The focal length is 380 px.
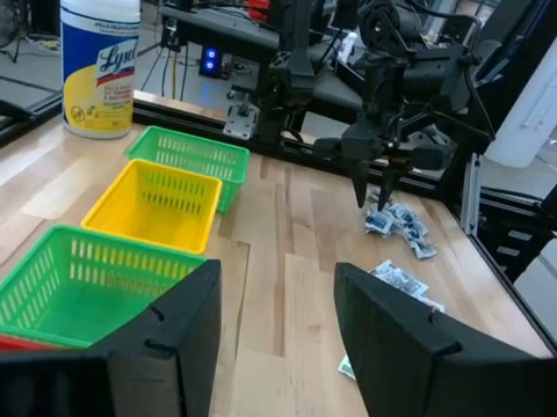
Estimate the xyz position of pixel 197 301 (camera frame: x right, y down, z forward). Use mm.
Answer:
(-17, 19, 77)

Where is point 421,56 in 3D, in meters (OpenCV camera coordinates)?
(0.178, -0.191, 0.485)

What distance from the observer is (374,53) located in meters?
0.529

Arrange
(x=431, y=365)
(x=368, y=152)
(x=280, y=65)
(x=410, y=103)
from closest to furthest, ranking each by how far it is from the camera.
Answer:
(x=431, y=365) < (x=368, y=152) < (x=410, y=103) < (x=280, y=65)

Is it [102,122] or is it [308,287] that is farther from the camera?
[102,122]

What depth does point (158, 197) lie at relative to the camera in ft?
1.520

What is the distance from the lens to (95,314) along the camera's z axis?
0.311 metres

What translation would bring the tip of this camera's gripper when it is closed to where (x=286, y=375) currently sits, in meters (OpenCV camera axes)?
(0.005, 0.124, 0.212)

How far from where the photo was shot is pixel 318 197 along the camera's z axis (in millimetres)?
622

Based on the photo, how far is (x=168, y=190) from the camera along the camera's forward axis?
46.0 centimetres

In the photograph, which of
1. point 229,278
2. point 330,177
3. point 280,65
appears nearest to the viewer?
point 229,278

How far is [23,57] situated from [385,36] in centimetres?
393.8

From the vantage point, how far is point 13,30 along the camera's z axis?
3.155 metres

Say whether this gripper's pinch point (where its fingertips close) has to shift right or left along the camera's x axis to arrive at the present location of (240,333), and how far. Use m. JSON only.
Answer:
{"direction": "left", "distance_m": 0.036}

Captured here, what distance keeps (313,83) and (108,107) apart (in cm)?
33.6

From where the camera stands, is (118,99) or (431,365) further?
(118,99)

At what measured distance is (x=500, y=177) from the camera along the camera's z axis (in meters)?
3.489

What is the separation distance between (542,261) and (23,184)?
2.946m

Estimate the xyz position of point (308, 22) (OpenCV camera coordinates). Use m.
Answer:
(0.047, -0.305, 0.622)

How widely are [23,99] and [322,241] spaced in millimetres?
2987

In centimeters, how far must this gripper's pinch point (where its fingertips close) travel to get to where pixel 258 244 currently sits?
36.0

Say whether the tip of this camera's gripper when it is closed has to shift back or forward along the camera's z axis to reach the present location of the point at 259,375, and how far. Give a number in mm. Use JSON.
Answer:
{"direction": "forward", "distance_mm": 204}

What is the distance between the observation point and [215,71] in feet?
12.369

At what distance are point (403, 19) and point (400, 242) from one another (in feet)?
0.999

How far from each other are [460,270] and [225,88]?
11.558ft

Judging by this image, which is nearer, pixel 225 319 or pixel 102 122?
pixel 225 319

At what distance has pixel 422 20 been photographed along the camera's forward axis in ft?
1.781
